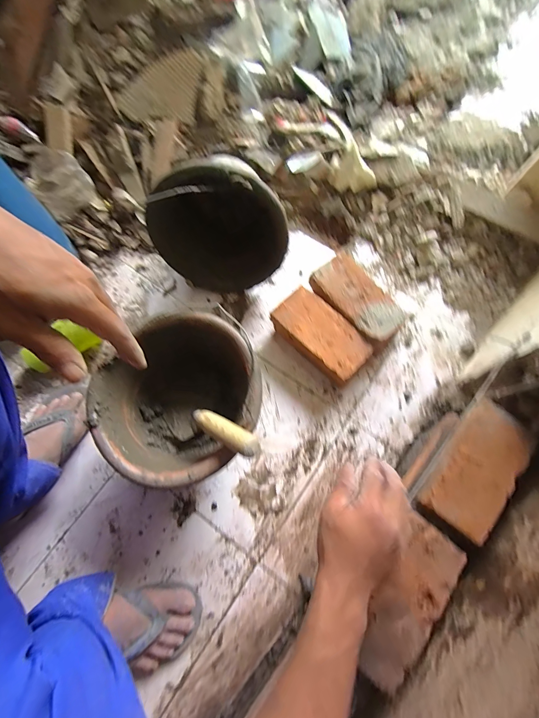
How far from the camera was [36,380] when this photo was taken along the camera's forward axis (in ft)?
2.091

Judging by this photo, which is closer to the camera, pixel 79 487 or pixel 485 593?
pixel 485 593

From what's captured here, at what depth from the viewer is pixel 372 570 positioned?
33.4cm

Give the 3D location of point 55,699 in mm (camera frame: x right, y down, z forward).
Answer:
(-139, 220, 205)

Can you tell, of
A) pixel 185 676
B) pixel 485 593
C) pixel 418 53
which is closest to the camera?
pixel 485 593

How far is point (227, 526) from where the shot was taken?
1.843ft

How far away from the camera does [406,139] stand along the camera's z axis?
0.822 metres

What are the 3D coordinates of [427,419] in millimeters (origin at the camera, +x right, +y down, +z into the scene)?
(305, 118, 617)

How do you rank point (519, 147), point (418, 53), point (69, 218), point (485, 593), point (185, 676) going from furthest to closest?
point (418, 53) → point (519, 147) → point (69, 218) → point (185, 676) → point (485, 593)

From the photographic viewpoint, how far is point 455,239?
0.702 meters

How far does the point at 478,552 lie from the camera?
0.468 m

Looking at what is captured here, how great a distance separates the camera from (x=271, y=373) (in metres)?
0.638

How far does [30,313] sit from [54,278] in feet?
0.094

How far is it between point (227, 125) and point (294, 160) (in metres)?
0.200

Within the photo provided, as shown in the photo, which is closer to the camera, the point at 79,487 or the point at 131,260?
the point at 79,487

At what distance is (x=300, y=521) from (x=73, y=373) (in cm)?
47.0

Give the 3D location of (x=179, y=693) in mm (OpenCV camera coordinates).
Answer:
(-139, 518, 493)

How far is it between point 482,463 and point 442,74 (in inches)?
43.20

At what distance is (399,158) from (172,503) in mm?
853

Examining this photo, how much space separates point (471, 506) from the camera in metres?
0.450

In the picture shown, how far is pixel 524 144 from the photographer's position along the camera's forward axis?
2.734 feet

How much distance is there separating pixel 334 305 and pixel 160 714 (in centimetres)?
71.7

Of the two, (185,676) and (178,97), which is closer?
(185,676)
